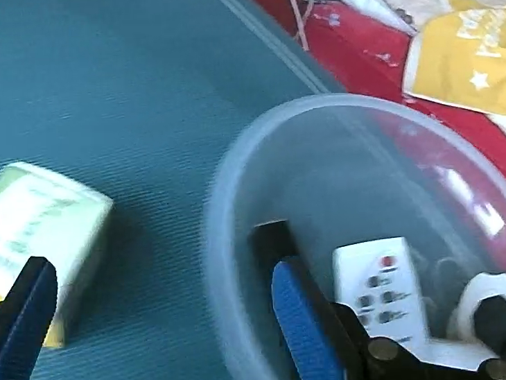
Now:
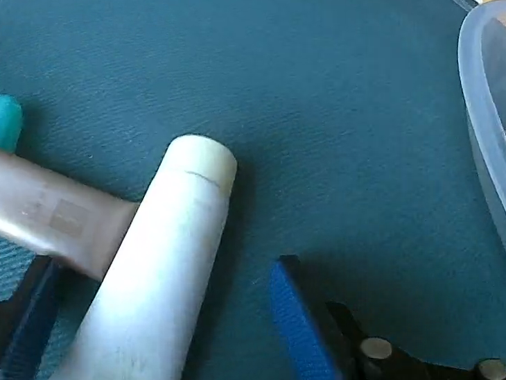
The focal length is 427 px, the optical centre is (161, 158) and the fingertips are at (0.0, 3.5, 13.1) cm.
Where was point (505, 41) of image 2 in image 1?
[325, 134]
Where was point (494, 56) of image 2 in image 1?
[296, 147]
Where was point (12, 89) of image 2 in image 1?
out of view
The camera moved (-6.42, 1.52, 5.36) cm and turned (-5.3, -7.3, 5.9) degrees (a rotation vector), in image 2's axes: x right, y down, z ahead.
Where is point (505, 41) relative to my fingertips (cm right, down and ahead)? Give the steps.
In image 1: (325, 134)
Lens distortion: too large to triangulate
Depth ~ 16.5 cm
Right of the camera ~ 18.3 cm
Down from the camera ~ -6.2 cm
Offset = (right, down, depth) - fingertips = (18.3, -6.2, 16.5) - (0.0, 3.5, 13.1) = (18.3, -9.7, 3.4) cm
Between the fingers? no
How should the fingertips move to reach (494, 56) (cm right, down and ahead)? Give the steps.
In image 1: (296, 147)
Lens distortion: too large to triangulate
Depth ~ 16.4 cm
Right of the camera ~ 17.0 cm
Down from the camera ~ -5.2 cm
Offset = (right, down, depth) - fingertips = (17.0, -5.2, 16.4) - (0.0, 3.5, 13.1) = (17.0, -8.7, 3.3) cm
Between the fingers? no
